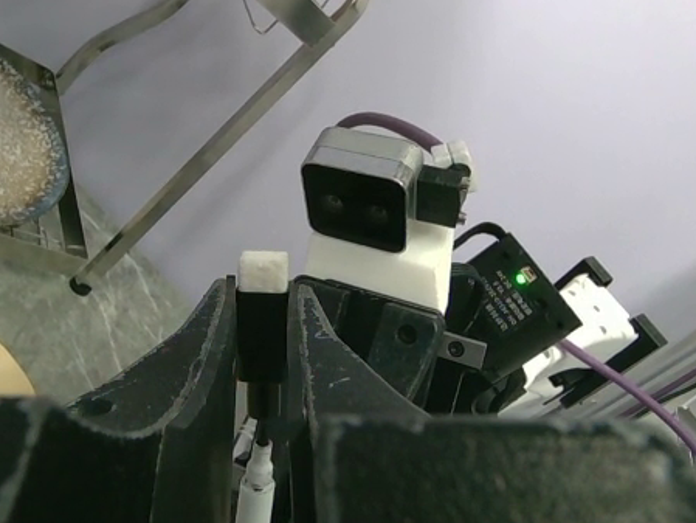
Is the spot at pixel (x=397, y=466) or is the spot at pixel (x=631, y=230) the farther one from the camera?
Answer: The more distant is the spot at pixel (x=631, y=230).
what is distance of the spot at pixel (x=90, y=225) to the camera
Answer: It's roughly 69.5 centimeters from the lens.
Quick one: depth of the spot at pixel (x=679, y=278)?
Answer: It's 77.7 centimeters away.
Report the depth value at the spot at pixel (x=520, y=98).
Answer: That's 72.3 centimeters.
What depth does the camera see the spot at pixel (x=547, y=169) at?
Answer: Depth: 74.6 centimeters.
In this photo, does the spot at pixel (x=120, y=304) lie less than 32 centimeters from the point the shot was taken from?
Answer: no
